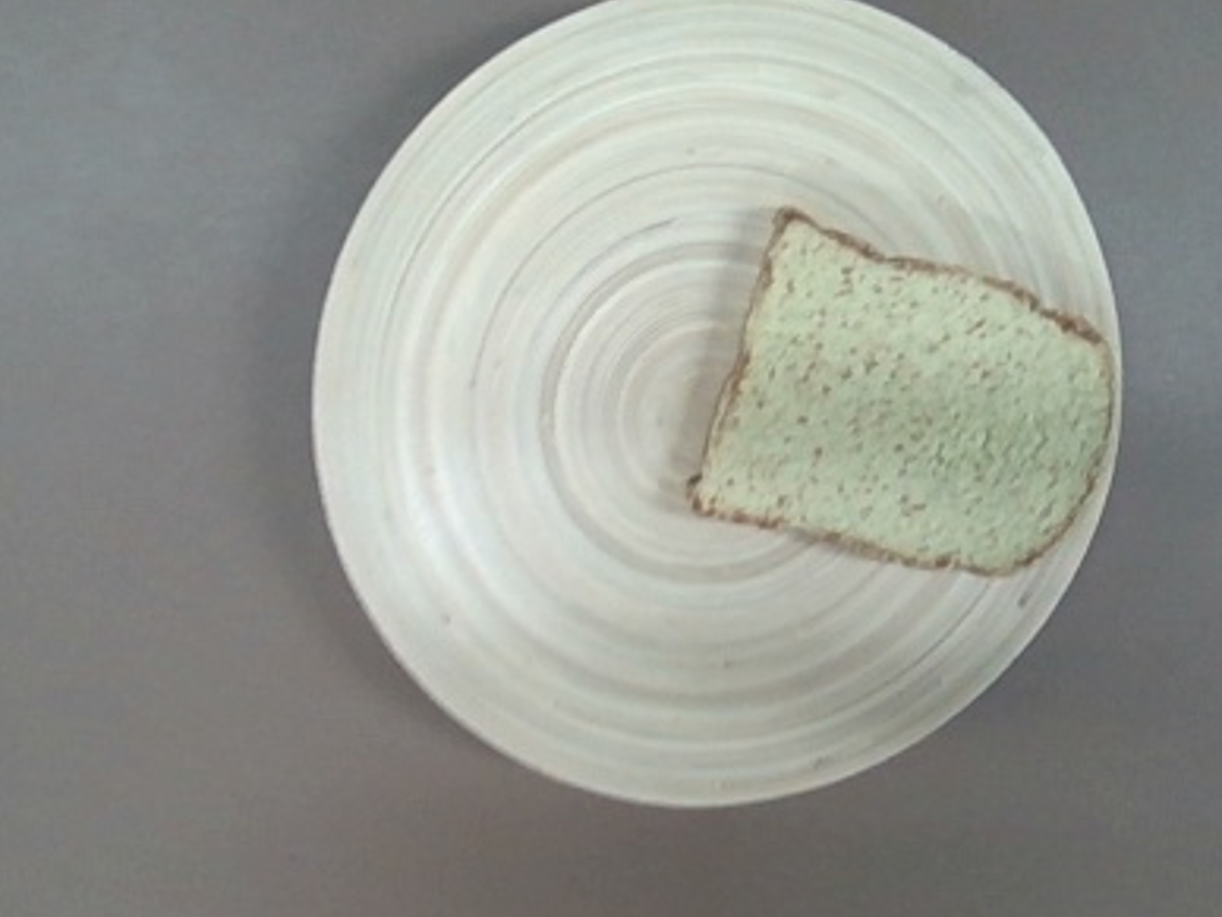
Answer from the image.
I'd like to know the distance between the plate seen at (x=543, y=272) and the bread seen at (x=914, y=414). Answer: ~148 millimeters
Estimate the bread seen at (x=914, y=414)'s real width, not how big it looks in the image. Answer: ~140 millimeters
Estimate the distance between the camera and the bread seen at (x=914, y=414). Answer: ~456 millimeters
What depth would a depth sensor at the camera report for the plate seen at (x=543, y=272)? Answer: ~454 millimeters
